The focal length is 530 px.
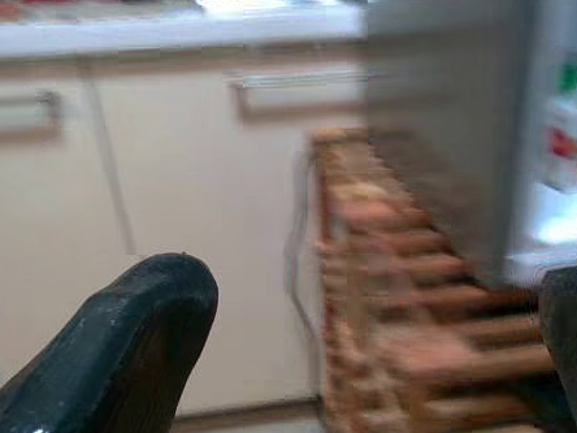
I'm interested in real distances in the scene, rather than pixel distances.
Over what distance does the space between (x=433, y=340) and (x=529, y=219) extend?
0.357ft

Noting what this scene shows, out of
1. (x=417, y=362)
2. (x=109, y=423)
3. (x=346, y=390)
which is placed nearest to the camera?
(x=109, y=423)

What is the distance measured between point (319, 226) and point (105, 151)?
33.7 centimetres

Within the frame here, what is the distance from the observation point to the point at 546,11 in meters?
0.300

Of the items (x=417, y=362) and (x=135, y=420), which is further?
(x=417, y=362)

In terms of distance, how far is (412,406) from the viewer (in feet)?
1.195

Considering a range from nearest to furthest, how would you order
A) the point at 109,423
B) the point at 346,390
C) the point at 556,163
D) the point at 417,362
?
the point at 109,423 → the point at 417,362 → the point at 556,163 → the point at 346,390

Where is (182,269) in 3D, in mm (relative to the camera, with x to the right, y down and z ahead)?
(-18, 9, 93)

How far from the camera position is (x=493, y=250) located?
0.389 m

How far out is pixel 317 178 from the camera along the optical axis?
0.826 m

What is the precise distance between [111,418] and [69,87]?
2.483ft

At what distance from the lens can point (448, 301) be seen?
404mm

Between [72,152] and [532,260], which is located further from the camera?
[72,152]

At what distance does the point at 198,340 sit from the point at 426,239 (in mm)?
422

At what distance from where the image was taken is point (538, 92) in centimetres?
32.2

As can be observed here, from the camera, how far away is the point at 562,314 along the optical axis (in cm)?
9.0

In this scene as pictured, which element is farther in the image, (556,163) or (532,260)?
(556,163)

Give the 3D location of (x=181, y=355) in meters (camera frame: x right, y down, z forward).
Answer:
(-0.018, 0.023, 0.089)

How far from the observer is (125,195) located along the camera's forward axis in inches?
32.44

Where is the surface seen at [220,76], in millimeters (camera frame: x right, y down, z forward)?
(-93, -194, 755)

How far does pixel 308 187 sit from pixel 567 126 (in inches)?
18.55

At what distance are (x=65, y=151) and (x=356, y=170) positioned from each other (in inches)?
16.38

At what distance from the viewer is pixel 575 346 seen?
8.5cm
